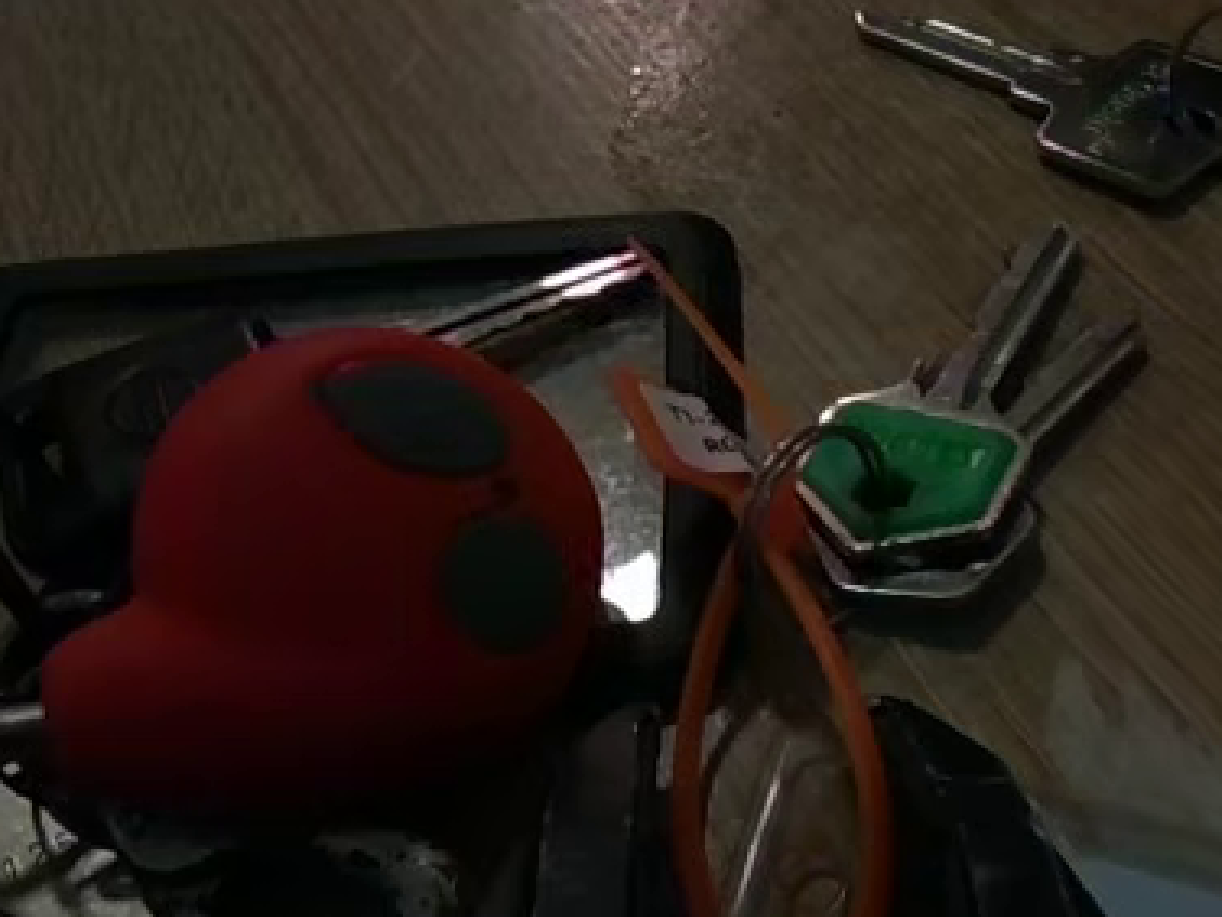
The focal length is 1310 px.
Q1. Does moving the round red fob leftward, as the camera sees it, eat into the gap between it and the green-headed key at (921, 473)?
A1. no

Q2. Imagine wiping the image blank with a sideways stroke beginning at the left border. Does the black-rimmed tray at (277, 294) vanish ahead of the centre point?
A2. yes

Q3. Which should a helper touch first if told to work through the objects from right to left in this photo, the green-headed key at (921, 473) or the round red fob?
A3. the green-headed key

